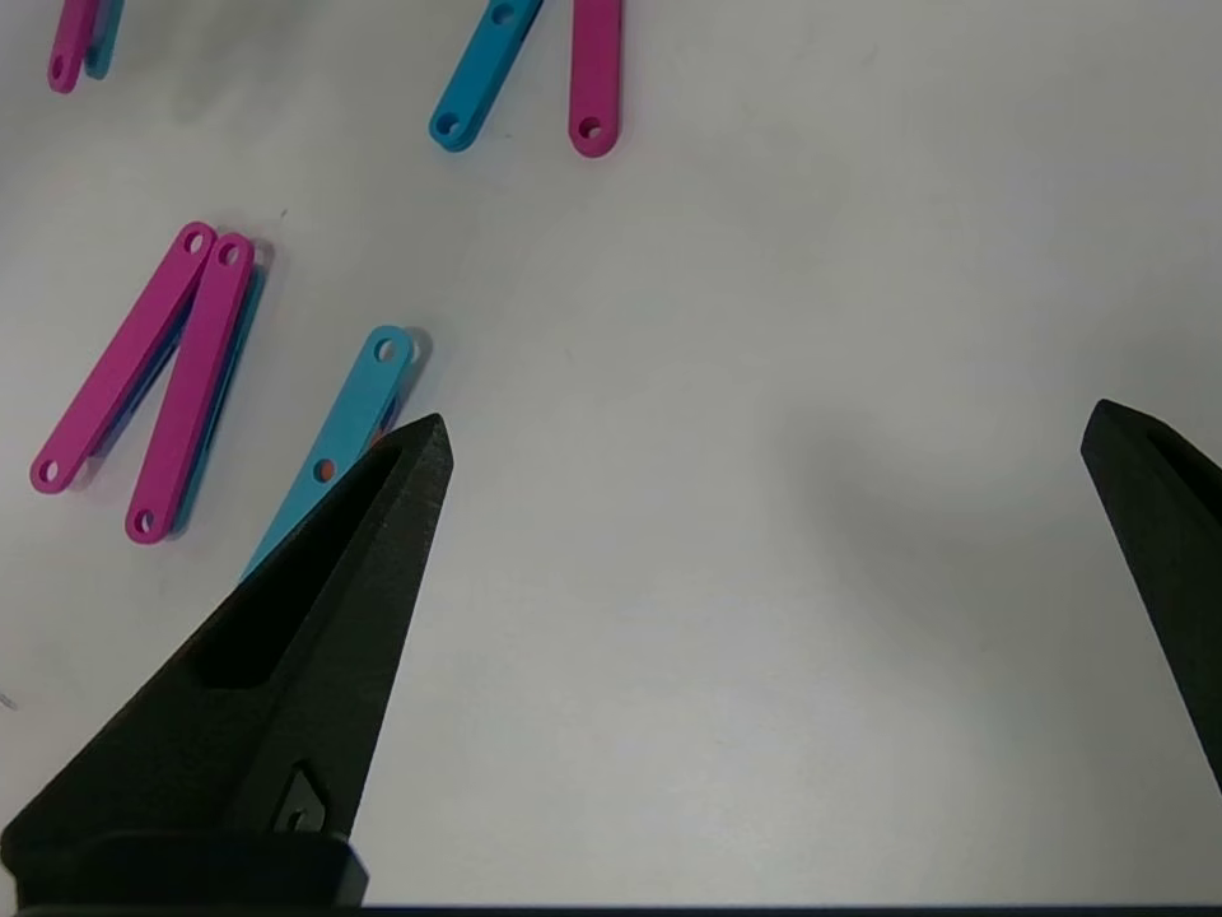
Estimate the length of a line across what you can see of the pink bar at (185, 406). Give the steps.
Physical size ≈ 12.8 cm
Edges: (143, 542), (240, 236)
Size in the image = √((240 - 143)² + (542 - 236)²) = 321 px
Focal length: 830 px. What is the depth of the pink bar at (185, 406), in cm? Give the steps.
Depth = focal length · physical size / size in the image = 830 · 12.8 / 321 = 33.1 cm
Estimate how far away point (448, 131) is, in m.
0.332
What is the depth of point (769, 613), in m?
0.266
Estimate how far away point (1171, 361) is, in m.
0.252
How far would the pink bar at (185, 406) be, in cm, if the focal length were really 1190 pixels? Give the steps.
Depth = focal length · physical size / size in the image = 1190 · 12.8 / 321 = 47.5 cm
